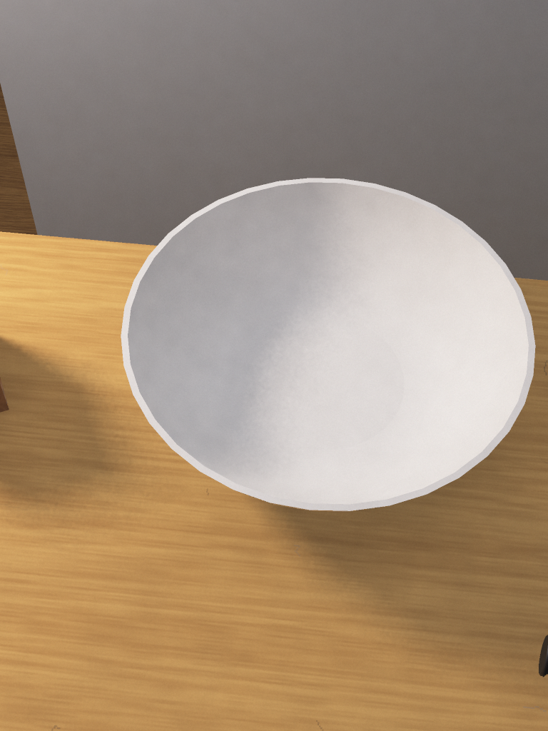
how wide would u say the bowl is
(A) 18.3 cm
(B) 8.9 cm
A
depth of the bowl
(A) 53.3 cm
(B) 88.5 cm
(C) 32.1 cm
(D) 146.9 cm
A
